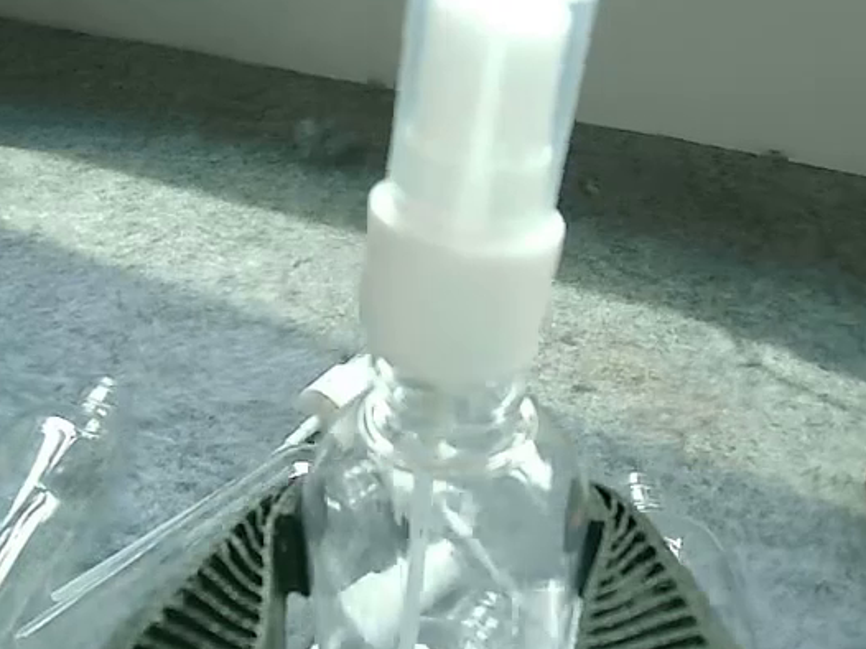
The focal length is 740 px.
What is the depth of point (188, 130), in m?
0.442
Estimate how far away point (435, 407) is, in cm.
8.8
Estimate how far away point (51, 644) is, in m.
0.216
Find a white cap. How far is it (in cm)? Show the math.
Pixel: (465, 223)
Edge pixels: (390, 158), (559, 182)
Size in pixels = √((559 − 390)² + (182 − 158)²) = 171 px
Actual size ≈ 1.7 cm
Distance from the camera = focal length × actual size / size in pixels = 740 × 1.7 / 171 = 7.4 cm
